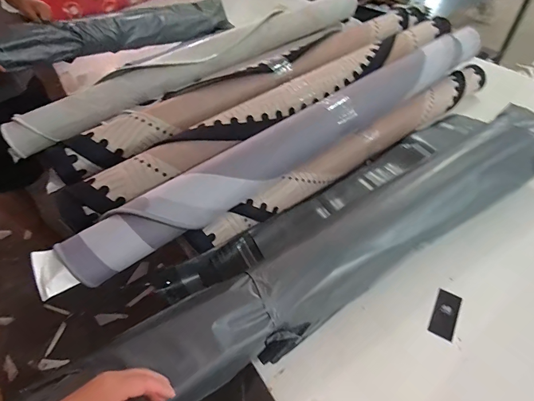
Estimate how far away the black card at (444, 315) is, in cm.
57.7
